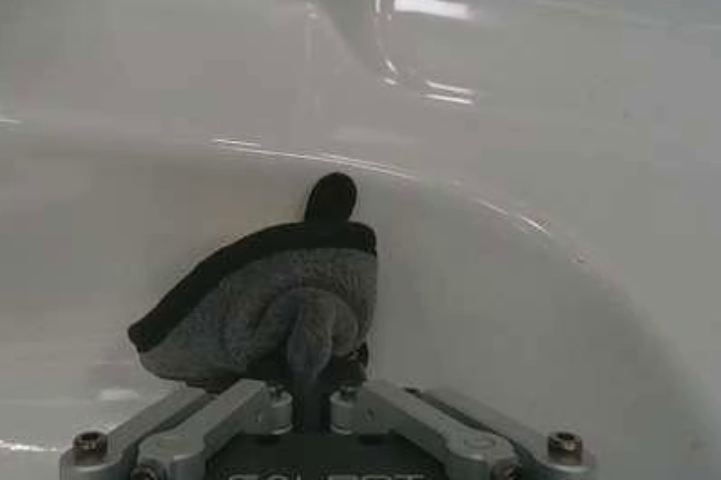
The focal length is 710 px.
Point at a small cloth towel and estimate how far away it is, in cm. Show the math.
Location: (278, 305)
Opposite edges: (185, 381), (375, 251)
Apparent span = √((375 - 185)² + (381 - 251)²) = 230 px
True span ≈ 6.8 cm
Distance from the camera = focal length · true span / apparent span = 710 · 6.8 / 230 = 21.0 cm
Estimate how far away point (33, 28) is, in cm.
25.5
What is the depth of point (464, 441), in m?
0.13
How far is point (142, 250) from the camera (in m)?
0.25
